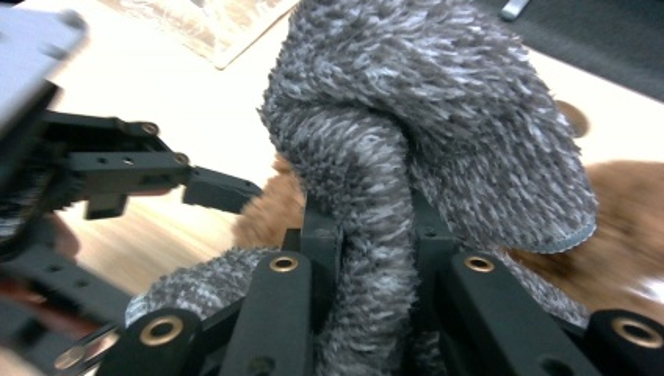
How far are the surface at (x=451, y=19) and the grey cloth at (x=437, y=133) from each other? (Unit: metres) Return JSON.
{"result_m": 0.025}

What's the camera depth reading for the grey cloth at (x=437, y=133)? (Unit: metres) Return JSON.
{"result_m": 0.081}

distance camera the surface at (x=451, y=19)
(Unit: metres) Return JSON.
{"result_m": 0.076}

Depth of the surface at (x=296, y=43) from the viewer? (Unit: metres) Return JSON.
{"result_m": 0.081}

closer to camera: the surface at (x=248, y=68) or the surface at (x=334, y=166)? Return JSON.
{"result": "surface at (x=334, y=166)"}

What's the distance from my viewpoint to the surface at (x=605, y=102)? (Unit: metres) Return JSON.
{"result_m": 0.344}

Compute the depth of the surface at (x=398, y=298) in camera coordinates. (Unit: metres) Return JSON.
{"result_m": 0.074}

